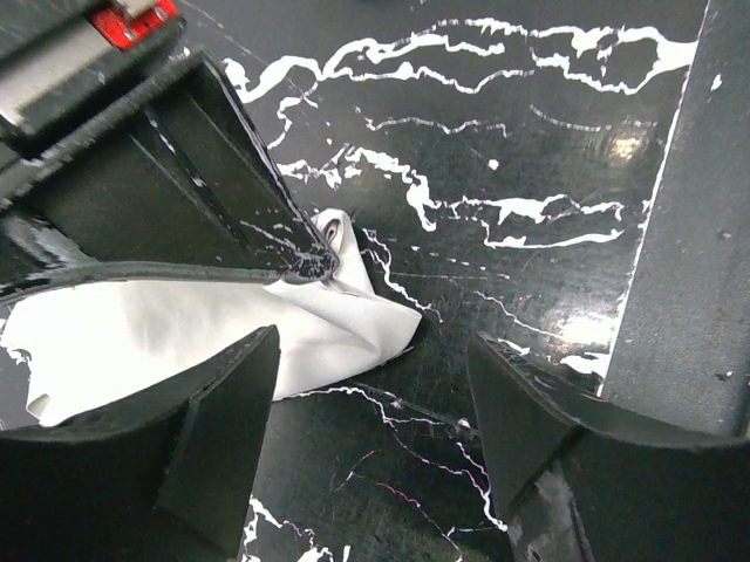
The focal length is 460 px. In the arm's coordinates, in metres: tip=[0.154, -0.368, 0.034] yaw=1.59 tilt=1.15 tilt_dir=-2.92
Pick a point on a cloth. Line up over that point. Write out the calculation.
Cloth: at (100, 342)
Where the gripper would land: (392, 349)
Gap right in the picture ≈ -0.163 m
Gap up in the picture ≈ 0.009 m
Picture right, in the arm's axes = (cos(yaw), sin(yaw)) = (cos(1.59), sin(1.59)) = (-0.019, 1.000)
Picture up, in the arm's axes = (-sin(yaw), cos(yaw)) = (-1.000, -0.019)
Move = gap right × picture right + gap up × picture up = -0.163 × (-0.019, 1.000) + 0.009 × (-1.000, -0.019) = (-0.006, -0.163) m
New position = tip + move = (0.154, -0.368) + (-0.006, -0.163) = (0.148, -0.531) m
Length of the move = √((-0.006)² + (-0.163)²) = 0.163 m
Lined up before the move (within 0.02 m)? 0.163 ≥ 0.02, so no
